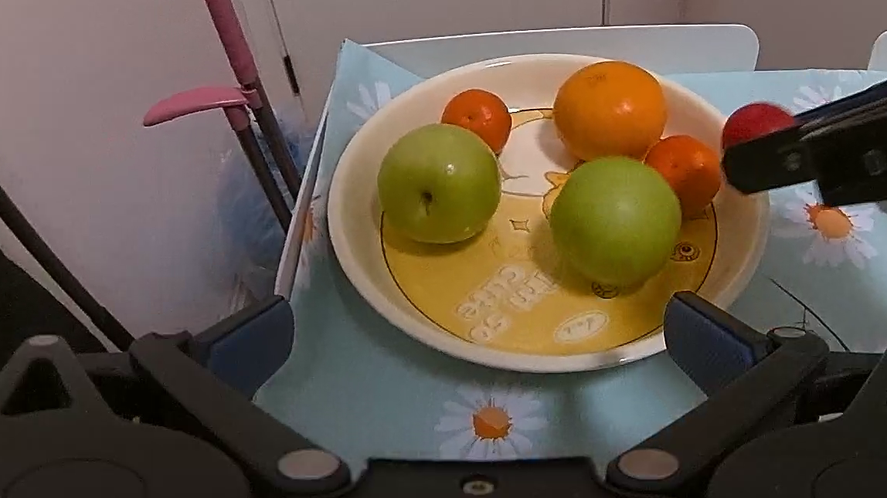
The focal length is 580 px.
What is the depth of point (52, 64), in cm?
57.8
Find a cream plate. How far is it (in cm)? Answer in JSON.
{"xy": [494, 298], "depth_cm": 23.9}
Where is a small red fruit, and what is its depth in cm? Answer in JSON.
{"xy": [752, 120], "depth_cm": 18.6}
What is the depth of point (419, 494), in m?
0.056
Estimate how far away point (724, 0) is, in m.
1.010
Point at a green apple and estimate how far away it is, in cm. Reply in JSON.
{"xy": [439, 180], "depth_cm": 23.2}
